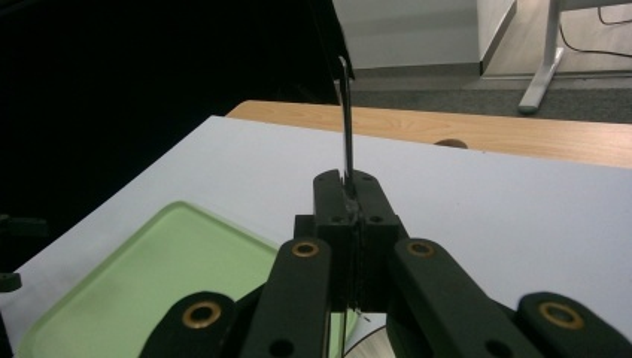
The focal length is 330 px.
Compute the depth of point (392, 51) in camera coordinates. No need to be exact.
Around 188 cm.
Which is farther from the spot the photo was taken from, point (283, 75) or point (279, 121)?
Point (283, 75), I'd say.
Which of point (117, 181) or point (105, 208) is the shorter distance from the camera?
Point (105, 208) sits closer.
